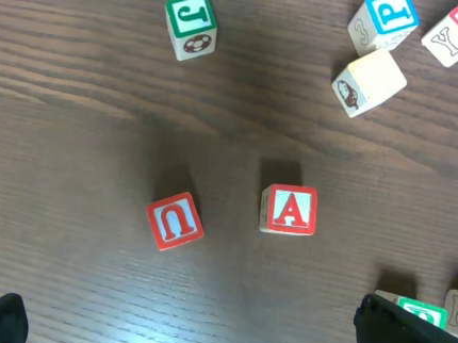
Query: Moving the block seen at (172, 212) toward the blue-lettered cube seen at (385, 20): is that a move to the left or to the right in this view?
Result: right
Query: If the block seen at (172, 212) were slid to the blue-lettered cube seen at (385, 20), which way would it move in the image, down or up?
Result: up
